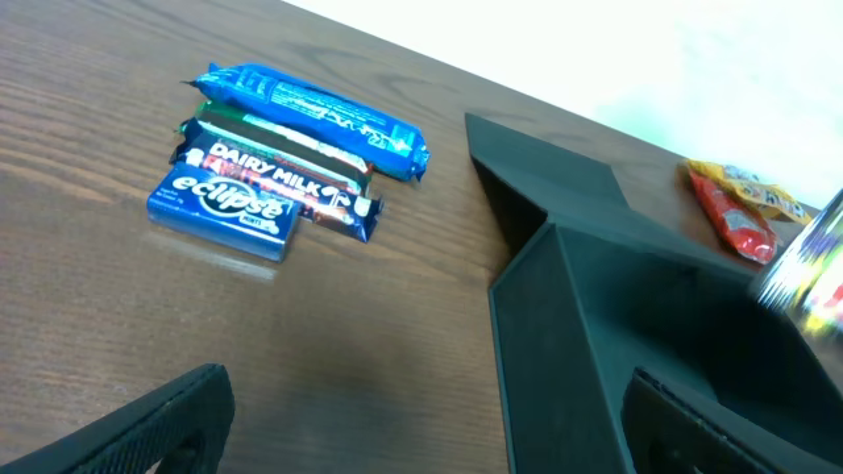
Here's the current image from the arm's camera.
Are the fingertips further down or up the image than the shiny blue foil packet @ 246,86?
down
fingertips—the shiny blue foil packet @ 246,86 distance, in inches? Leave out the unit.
11.2
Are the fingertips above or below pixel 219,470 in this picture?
above
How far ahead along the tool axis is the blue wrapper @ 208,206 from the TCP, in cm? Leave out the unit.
15.8
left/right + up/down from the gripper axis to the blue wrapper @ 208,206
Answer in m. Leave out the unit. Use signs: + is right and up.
[-0.124, -0.020]
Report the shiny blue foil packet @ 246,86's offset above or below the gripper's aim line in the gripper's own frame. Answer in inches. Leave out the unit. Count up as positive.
1.4
